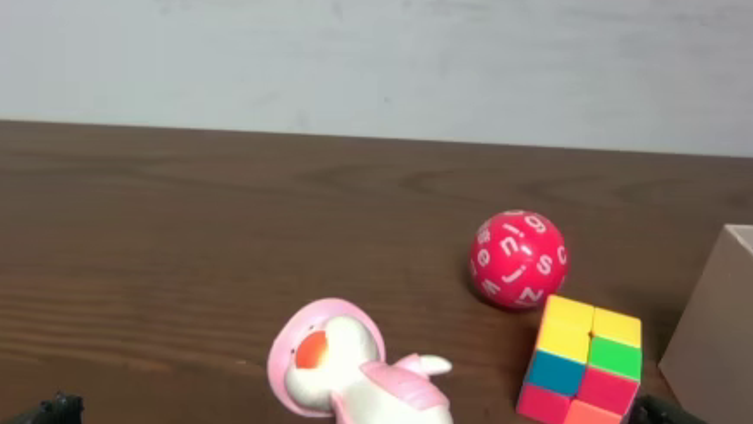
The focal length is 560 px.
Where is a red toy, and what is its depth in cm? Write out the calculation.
Pixel: (518, 255)
Edge pixels: (471, 251), (567, 267)
Span in pixels = sqrt((567 - 471)^2 + (267 - 251)^2) = 97 px
Physical span ≈ 5.9 cm
Distance = focal length * physical span / span in pixels = 560 * 5.9 / 97 = 34.1 cm
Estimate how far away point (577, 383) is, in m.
0.28
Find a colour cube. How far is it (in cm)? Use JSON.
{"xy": [579, 390], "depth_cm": 27.8}
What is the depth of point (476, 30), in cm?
54.5
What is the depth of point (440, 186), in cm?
52.4
